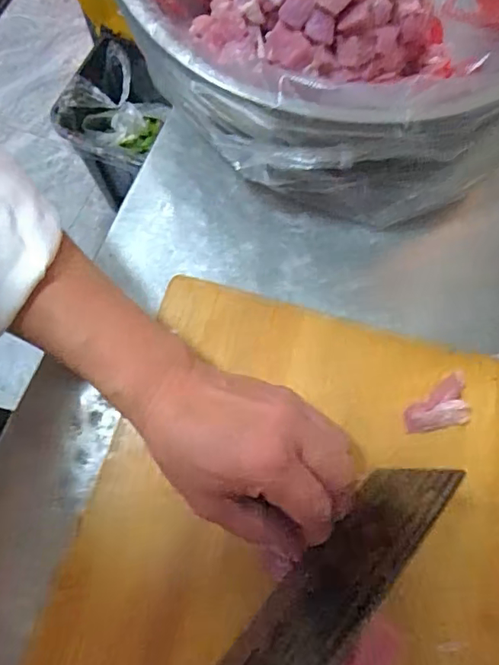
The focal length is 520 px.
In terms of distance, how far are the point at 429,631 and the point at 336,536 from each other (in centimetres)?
7.9

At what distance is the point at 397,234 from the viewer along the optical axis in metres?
0.393

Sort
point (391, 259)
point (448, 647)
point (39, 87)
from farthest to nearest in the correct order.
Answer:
point (39, 87) > point (391, 259) > point (448, 647)

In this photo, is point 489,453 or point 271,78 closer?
point 271,78

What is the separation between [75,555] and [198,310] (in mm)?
162

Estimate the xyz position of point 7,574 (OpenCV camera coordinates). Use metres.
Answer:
(-0.144, 0.140, 0.346)

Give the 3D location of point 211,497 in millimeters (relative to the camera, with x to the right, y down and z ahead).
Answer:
(-19, 82, 285)

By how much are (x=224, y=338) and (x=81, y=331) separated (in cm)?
10.9

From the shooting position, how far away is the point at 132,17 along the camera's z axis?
1.004 ft

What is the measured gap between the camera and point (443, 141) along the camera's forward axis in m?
0.318

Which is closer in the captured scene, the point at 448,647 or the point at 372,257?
the point at 448,647

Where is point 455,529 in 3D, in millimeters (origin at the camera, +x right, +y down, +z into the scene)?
(123, 113, 328)

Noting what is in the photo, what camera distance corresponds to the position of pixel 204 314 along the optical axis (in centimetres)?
36.1

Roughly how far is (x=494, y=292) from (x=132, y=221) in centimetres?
28.4

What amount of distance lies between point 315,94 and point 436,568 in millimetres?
284

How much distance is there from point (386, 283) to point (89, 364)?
22.3cm

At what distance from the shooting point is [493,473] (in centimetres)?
34.0

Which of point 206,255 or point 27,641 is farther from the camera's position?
point 206,255

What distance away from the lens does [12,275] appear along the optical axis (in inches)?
10.30

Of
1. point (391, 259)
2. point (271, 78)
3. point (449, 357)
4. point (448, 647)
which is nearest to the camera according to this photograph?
point (271, 78)

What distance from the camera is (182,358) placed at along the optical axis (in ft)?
0.986

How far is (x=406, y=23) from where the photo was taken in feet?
1.229

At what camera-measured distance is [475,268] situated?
396mm
